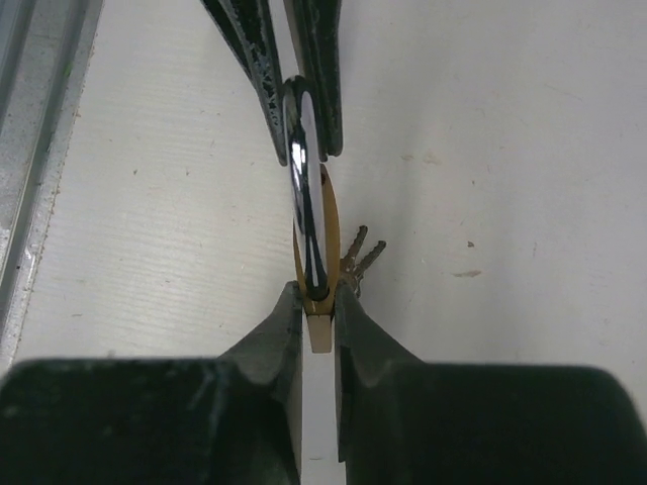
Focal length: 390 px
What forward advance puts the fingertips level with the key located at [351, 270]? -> Close to 0.044 m.
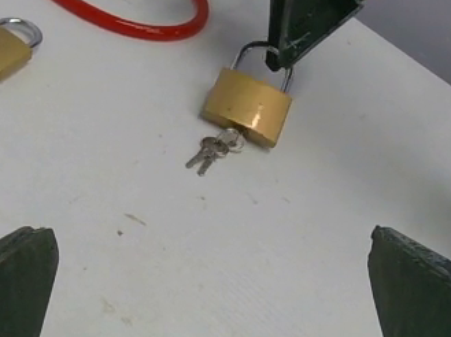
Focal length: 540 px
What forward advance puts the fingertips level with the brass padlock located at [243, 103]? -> Close to 0.248 m.
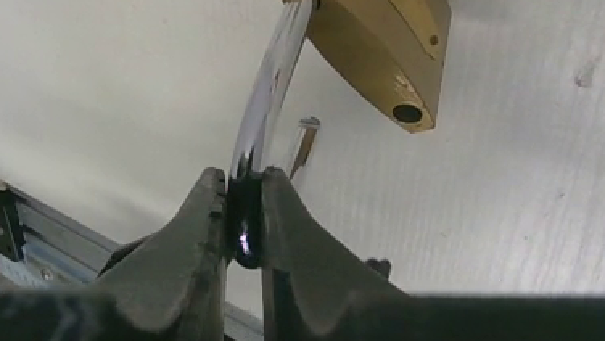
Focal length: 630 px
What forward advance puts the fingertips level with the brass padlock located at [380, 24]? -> Close to 0.040 m.
